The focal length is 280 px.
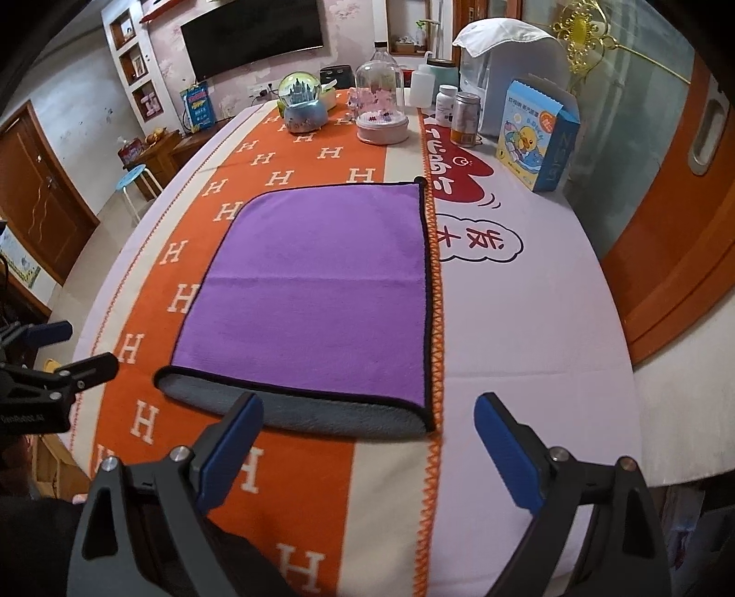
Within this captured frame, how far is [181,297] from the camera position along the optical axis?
0.329 meters

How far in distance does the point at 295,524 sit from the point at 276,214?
392 millimetres

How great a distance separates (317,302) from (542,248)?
12.19 inches

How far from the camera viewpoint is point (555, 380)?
0.243 metres

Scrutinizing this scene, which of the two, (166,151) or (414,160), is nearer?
(414,160)

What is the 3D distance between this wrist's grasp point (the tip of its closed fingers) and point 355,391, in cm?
12.7

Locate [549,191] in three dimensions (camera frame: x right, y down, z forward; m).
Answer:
(0.330, -0.227, 0.399)

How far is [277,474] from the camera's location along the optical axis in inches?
8.57

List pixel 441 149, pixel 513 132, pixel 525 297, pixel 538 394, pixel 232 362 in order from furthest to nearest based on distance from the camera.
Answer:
1. pixel 441 149
2. pixel 513 132
3. pixel 525 297
4. pixel 232 362
5. pixel 538 394

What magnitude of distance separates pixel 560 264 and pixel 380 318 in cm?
26.4

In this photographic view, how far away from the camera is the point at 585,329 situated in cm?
26.7

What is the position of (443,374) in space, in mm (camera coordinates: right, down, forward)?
(70, 56, 259)

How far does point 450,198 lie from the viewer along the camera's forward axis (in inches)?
15.25

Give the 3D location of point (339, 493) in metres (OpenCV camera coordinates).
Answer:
(-0.026, 0.154, 0.208)

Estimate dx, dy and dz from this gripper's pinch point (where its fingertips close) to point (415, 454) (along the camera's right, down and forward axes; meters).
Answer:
(0.039, 0.084, 0.093)

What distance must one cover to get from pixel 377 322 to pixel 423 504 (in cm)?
18.1

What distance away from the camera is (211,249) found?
1.210ft

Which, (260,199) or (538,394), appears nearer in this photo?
(538,394)

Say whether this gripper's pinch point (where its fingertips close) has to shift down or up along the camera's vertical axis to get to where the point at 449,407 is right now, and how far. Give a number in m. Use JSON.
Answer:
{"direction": "down", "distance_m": 0.048}

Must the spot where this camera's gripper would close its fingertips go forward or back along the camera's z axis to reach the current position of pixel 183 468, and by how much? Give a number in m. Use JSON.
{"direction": "back", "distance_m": 0.066}

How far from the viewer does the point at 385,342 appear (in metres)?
0.273

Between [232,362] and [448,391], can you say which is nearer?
[448,391]

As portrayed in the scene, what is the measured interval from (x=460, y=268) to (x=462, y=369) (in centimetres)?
12.5

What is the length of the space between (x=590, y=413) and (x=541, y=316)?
0.128 meters

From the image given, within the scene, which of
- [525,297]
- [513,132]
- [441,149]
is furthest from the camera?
[441,149]

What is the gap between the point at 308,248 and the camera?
34.2 centimetres

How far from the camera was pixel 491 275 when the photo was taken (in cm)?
31.2
